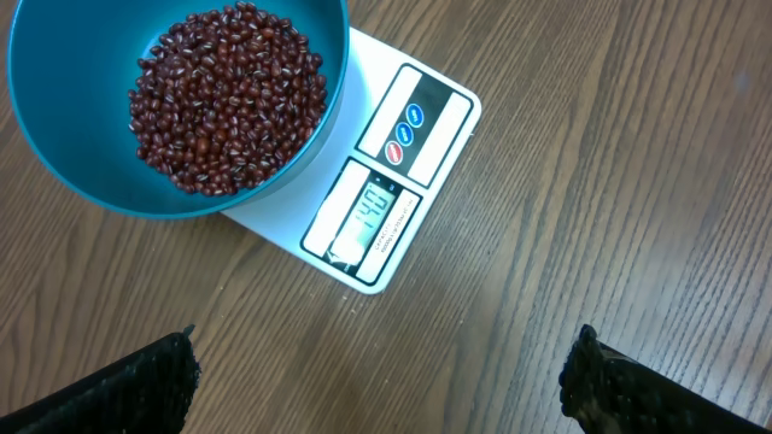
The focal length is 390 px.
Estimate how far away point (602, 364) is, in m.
0.084
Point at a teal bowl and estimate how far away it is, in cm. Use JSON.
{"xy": [79, 41], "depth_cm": 21.3}
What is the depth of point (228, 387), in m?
0.262
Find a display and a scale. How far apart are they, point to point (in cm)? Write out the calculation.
Display: at (374, 204), depth: about 25.4 cm
Scale: at (341, 216), depth: about 25.4 cm
Gap in the image plane: about 2.2 cm
Depth gap = 25.4 - 25.4 = 0.0 cm
Distance = sqrt(gap in the image plane^2 + depth gap^2) = sqrt(2.2^2 + 0.0^2) = 2.2 cm
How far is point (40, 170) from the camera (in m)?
0.287
